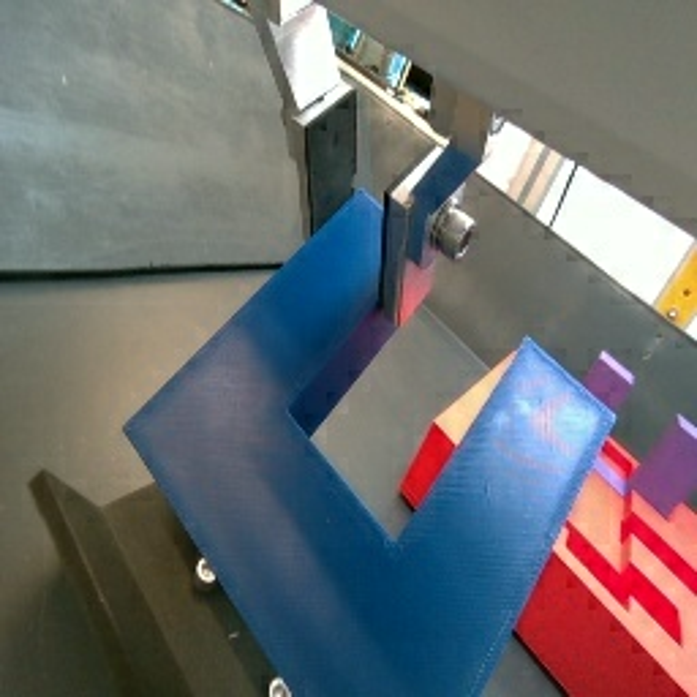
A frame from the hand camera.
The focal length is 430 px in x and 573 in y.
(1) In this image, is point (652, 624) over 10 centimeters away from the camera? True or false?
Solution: True.
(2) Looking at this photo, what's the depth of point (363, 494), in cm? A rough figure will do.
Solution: 29 centimeters.
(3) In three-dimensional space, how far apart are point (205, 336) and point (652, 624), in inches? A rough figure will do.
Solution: 13 inches.
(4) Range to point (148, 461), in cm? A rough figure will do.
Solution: 16 centimeters.
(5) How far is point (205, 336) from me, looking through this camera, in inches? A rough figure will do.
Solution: 13 inches.
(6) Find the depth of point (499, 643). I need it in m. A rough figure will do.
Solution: 0.13 meters.
